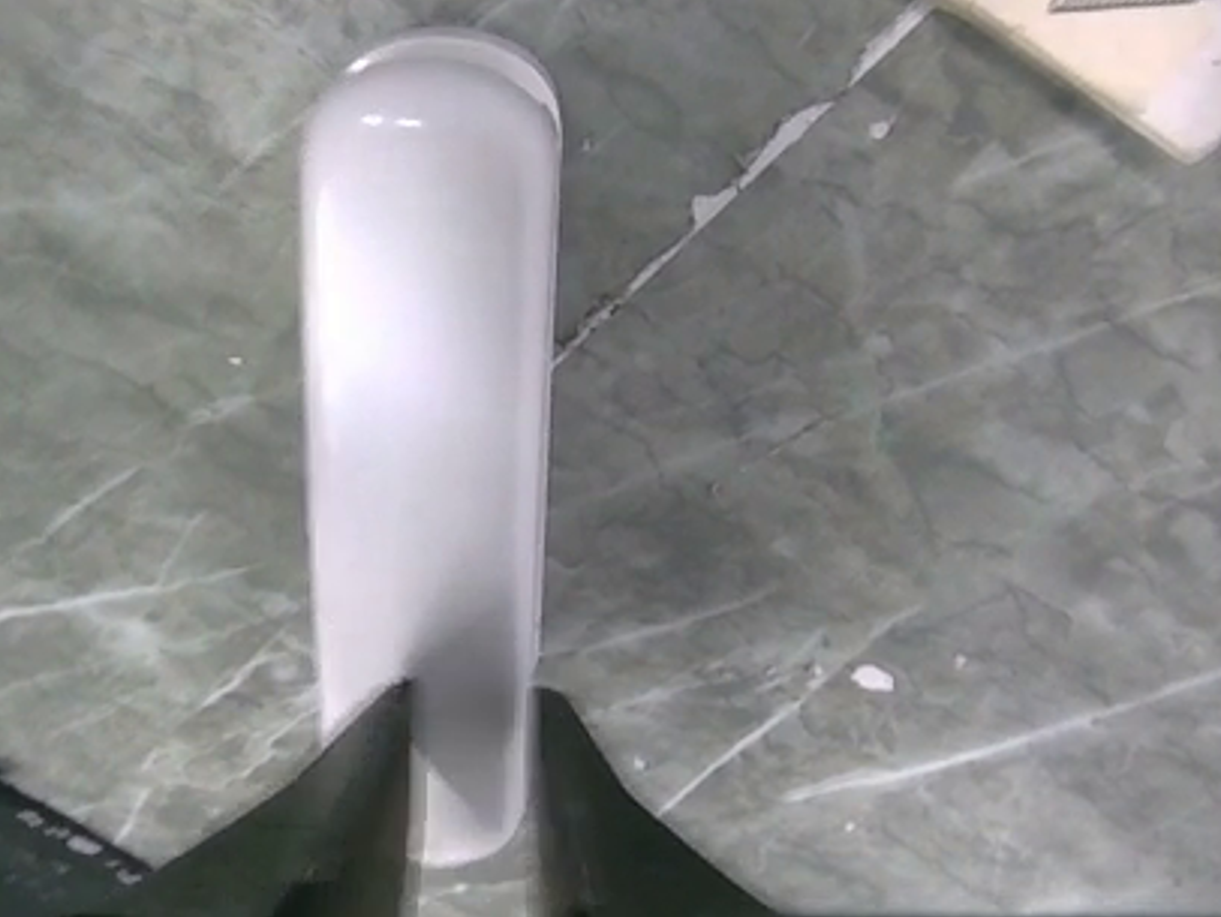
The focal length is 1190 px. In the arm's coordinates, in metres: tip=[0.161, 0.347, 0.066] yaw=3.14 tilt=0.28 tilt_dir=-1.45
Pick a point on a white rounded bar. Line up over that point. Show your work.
White rounded bar: at (422, 446)
Going straight down, the gripper lands at: (470, 709)
Error right in the picture ≈ -0.005 m
Error up in the picture ≈ 0.035 m
Picture right, in the arm's axes = (cos(yaw), sin(yaw)) = (cos(3.14), sin(3.14)) = (-1.000, 0.002)
Picture up, in the arm's axes = (-sin(yaw), cos(yaw)) = (-0.002, -1.000)
Move = error right × picture right + error up × picture up = -0.005 × (-1.000, 0.002) + 0.035 × (-0.002, -1.000) = (0.005, -0.035) m
New position = tip + move = (0.161, 0.347) + (0.005, -0.035) = (0.166, 0.312) m
Distance to move = √(0.005² + (-0.035)²) = 0.035 m
Lined up before moving (within 0.02 m)? 0.035 ≥ 0.02, so no
